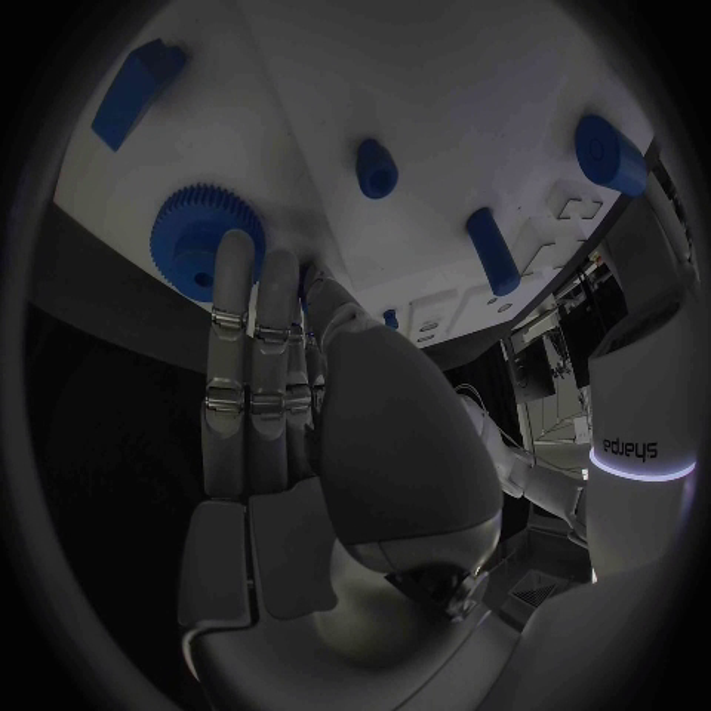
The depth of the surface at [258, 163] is 61 millimeters.
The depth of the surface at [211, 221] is 65 millimeters.
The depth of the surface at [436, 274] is 158 millimeters.
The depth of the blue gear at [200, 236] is 66 millimeters.
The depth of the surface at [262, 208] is 79 millimeters.
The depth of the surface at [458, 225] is 92 millimeters.
